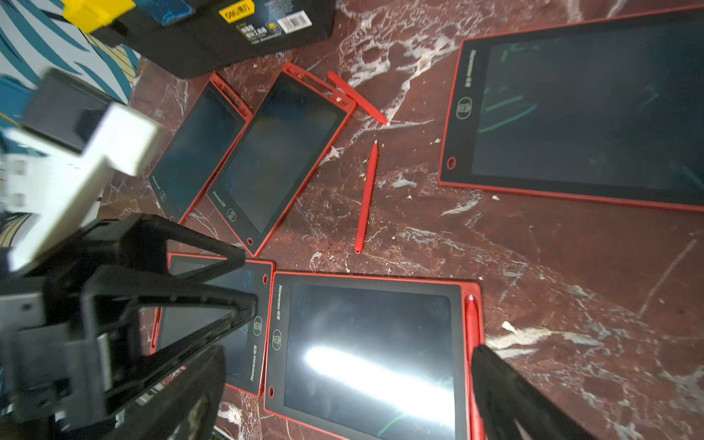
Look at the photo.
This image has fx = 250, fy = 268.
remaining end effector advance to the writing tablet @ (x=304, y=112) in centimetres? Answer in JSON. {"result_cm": 28.5}
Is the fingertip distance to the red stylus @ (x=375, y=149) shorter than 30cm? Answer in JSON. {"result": true}
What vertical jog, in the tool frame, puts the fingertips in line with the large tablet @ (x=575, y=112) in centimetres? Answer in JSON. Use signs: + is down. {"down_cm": -6.9}
